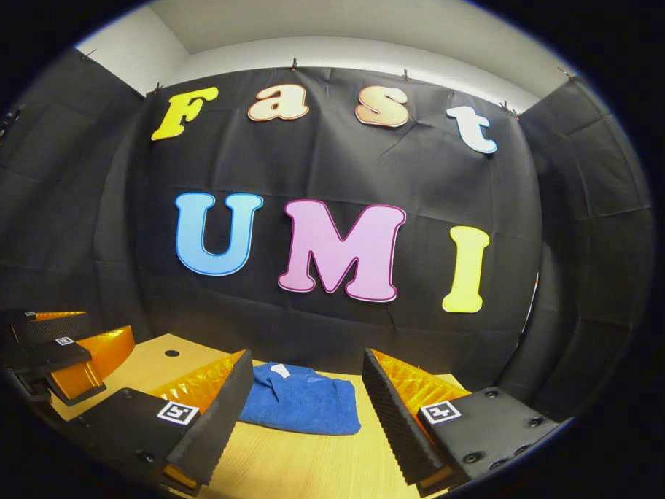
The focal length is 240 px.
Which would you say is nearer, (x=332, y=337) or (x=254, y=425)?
(x=254, y=425)

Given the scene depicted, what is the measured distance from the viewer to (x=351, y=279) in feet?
2.309

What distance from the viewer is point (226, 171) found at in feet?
2.377

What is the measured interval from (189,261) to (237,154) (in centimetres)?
47.8

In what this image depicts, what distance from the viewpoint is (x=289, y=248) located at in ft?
2.360

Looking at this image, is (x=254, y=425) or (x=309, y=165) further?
(x=309, y=165)

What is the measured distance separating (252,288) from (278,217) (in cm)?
28.1

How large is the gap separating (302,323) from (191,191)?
668 millimetres

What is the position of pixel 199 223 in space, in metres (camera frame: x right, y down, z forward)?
(-0.464, -0.107, 0.715)

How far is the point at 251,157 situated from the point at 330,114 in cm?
35.1

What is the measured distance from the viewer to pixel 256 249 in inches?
28.50

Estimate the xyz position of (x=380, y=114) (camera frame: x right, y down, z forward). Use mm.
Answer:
(208, -590, 748)

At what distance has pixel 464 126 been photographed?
2.413 ft

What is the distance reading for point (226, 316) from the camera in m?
0.736

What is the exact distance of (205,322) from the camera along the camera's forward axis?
2.431 ft

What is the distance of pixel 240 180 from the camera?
0.728 metres

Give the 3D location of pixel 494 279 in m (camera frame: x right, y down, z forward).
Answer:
(0.598, 0.118, 0.686)

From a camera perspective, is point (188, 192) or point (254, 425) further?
point (188, 192)

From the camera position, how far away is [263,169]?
2.404 ft

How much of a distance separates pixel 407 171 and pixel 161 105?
115.5 cm

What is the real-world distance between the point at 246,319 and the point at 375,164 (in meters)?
0.750
